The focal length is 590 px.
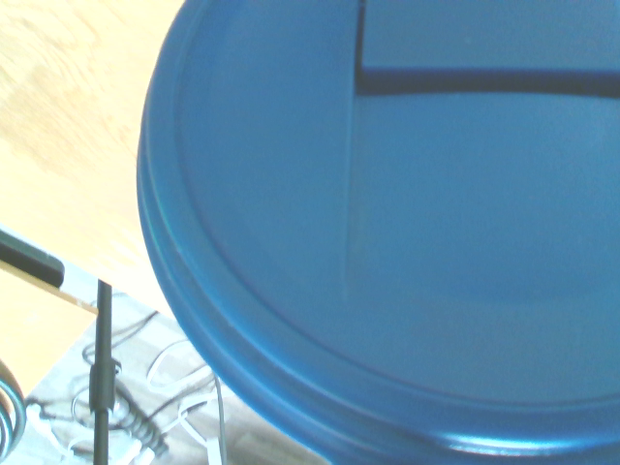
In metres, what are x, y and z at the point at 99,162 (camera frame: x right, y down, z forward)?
(-0.145, -0.044, 0.404)

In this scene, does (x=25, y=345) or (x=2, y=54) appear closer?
(x=2, y=54)

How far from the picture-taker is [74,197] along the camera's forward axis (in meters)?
0.413

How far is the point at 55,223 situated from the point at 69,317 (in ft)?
0.963

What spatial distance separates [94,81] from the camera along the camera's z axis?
376 millimetres

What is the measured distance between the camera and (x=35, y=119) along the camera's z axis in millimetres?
381

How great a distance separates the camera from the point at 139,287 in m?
0.462

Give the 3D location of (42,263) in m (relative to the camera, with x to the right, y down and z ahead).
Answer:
(-0.302, 0.042, 0.666)

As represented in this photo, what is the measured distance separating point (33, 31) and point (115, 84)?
0.178 ft

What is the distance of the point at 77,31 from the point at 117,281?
18.7cm

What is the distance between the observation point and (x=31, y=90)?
371 millimetres

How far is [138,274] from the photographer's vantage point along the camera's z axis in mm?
457

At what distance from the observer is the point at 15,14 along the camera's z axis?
0.348 meters

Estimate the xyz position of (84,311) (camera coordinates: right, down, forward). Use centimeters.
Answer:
(-26.1, 9.7, 68.1)

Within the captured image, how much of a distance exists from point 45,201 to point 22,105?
2.74 inches

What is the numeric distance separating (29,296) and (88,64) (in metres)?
0.373

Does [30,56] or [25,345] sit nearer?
[30,56]

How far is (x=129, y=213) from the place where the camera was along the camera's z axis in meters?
0.428

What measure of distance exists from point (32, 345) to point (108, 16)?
18.18 inches

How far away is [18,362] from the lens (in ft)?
2.257
